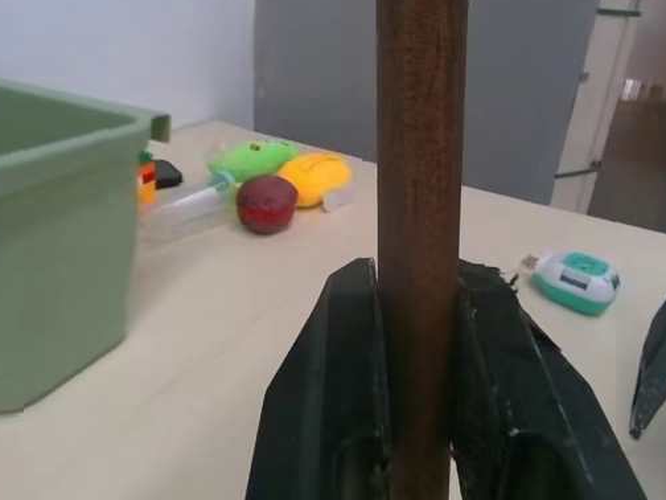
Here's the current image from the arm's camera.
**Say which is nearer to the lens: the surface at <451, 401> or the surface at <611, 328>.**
The surface at <451, 401>.

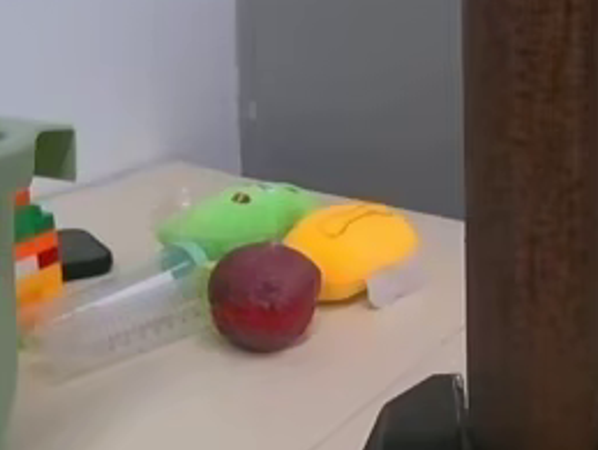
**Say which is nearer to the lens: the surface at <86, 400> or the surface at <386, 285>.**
The surface at <86, 400>.

